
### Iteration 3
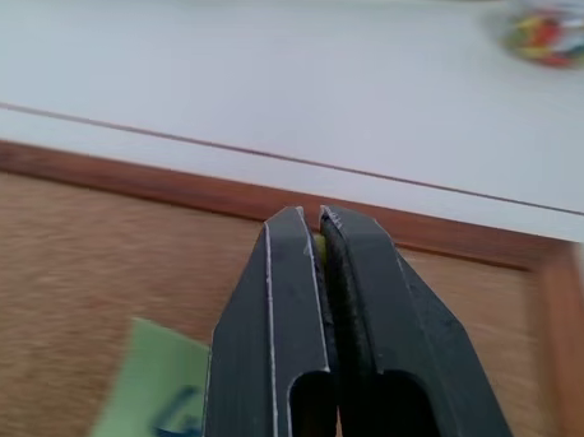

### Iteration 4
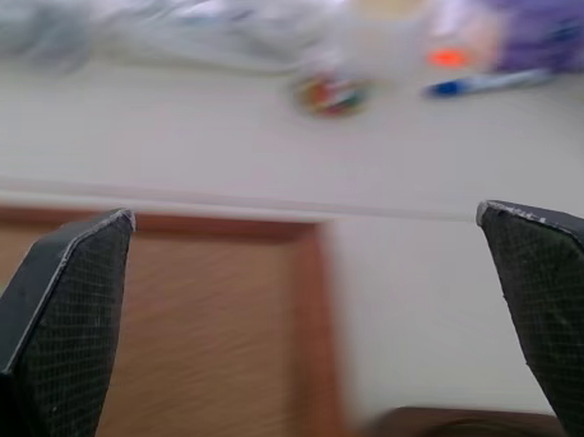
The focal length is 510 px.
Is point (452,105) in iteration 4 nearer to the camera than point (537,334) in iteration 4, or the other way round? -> point (537,334) in iteration 4
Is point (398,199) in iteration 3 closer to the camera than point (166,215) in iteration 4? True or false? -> True.
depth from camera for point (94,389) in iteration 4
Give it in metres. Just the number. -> 0.076
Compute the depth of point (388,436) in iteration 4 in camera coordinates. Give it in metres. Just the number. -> 0.174
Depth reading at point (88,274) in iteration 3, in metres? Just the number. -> 0.167
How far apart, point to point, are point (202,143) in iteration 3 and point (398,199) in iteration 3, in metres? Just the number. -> 0.093
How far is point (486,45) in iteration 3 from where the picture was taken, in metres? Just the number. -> 0.328
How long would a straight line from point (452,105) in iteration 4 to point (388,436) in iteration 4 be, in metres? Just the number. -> 0.334
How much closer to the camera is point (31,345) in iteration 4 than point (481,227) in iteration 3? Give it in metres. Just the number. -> 0.137
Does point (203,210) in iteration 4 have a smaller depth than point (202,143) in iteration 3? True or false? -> False.
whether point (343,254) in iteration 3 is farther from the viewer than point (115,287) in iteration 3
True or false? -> False.
